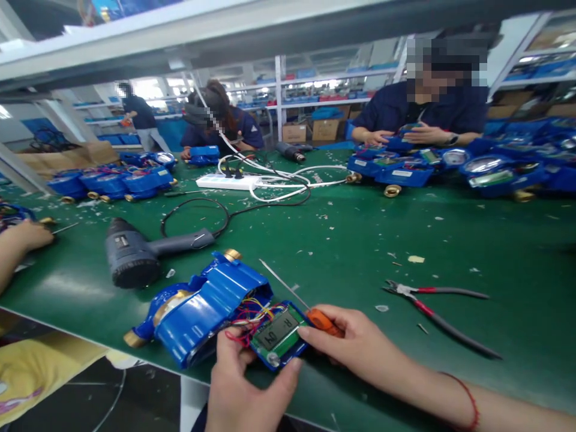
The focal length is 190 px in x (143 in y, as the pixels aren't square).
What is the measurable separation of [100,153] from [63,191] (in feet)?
0.89

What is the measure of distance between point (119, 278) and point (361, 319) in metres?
0.34

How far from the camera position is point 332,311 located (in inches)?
8.86

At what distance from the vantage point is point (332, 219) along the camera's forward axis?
0.50m

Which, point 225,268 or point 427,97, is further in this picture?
point 427,97

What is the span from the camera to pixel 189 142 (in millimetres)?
1124

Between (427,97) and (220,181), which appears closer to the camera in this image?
(220,181)

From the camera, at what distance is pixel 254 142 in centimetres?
112.7

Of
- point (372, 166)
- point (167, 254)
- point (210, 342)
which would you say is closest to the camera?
point (210, 342)

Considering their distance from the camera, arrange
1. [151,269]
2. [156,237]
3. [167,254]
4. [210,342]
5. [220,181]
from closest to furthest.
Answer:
[210,342], [151,269], [167,254], [156,237], [220,181]

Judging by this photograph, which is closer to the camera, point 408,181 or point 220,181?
point 408,181

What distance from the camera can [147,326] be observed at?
0.21 metres

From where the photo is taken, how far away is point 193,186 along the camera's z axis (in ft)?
2.31

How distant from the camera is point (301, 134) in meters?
4.18

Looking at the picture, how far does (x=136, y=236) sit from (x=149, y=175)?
34.9 centimetres

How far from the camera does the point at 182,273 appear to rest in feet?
1.10

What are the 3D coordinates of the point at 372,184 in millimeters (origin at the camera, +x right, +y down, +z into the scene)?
(267, -139, 685)

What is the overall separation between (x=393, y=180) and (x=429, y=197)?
12.6 cm

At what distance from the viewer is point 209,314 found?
0.19m

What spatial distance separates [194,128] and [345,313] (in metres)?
1.33

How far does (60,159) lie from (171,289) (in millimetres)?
854

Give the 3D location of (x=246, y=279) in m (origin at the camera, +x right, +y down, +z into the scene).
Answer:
(-0.050, 0.100, 0.220)

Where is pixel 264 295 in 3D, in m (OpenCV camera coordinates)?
(-0.038, 0.161, 0.286)
